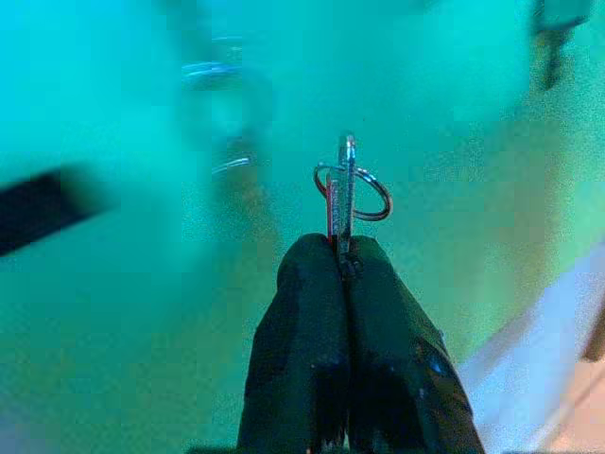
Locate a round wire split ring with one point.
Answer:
(386, 200)

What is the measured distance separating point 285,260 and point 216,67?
0.184 feet

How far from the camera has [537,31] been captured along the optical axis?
18.5 cm

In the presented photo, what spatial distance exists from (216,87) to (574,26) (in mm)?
176

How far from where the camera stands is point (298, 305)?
0.230 feet

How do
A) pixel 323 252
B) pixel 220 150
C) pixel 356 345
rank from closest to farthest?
pixel 356 345 → pixel 323 252 → pixel 220 150

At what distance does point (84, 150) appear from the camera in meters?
0.09

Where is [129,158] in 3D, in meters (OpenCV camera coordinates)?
(-0.046, -0.018, 0.100)

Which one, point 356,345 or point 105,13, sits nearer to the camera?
point 356,345

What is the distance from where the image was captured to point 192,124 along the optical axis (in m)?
0.10

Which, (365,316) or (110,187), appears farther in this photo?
(110,187)

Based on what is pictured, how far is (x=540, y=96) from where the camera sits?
209mm

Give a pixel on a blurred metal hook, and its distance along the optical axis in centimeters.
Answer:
[218, 77], 10.4 centimeters

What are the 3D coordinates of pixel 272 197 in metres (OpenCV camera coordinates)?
(-0.011, -0.010, 0.128)

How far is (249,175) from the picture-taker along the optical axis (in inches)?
4.75

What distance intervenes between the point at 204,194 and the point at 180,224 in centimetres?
1.1

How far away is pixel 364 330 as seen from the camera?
65 millimetres

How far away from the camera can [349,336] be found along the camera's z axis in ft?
0.22
